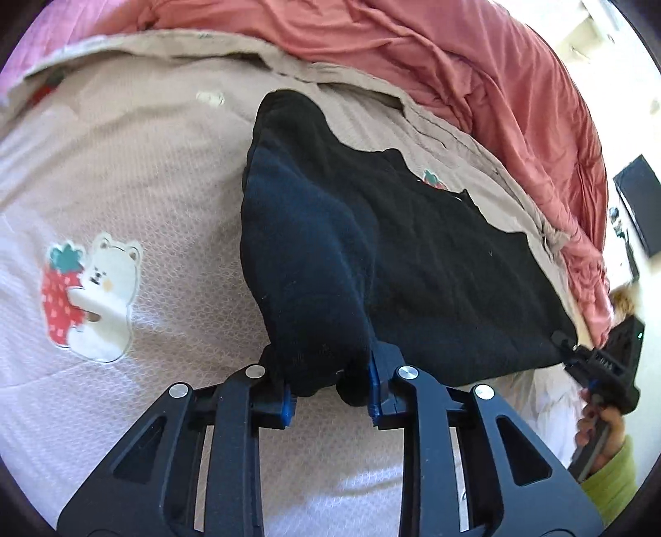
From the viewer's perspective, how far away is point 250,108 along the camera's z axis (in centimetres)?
21.7

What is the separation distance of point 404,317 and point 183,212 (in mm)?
174

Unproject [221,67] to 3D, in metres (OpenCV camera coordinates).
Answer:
(-0.132, -0.240, 0.220)

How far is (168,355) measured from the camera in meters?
0.114

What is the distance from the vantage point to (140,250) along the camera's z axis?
0.129 metres

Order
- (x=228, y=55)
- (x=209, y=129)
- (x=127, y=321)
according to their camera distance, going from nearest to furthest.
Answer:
(x=127, y=321)
(x=209, y=129)
(x=228, y=55)

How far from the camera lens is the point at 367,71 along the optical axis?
0.323m

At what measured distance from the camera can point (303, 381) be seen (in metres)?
0.082

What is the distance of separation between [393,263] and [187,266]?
0.143m

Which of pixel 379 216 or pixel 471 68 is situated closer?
pixel 379 216

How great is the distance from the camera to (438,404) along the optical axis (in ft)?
0.200

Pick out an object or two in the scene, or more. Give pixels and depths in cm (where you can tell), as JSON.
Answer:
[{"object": "black garment", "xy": [413, 256], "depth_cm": 20.0}, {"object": "green sleeve", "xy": [616, 483]}, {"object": "coral duvet", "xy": [475, 62]}, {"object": "beige bedspread", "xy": [145, 174], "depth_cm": 14.7}]

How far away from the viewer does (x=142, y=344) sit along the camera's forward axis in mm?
109

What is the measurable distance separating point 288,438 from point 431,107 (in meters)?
0.545

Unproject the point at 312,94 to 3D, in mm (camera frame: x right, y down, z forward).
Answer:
(-23, -220, 278)

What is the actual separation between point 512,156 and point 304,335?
0.587 m

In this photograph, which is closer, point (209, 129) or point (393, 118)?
point (209, 129)

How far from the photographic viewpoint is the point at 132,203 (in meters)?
0.136
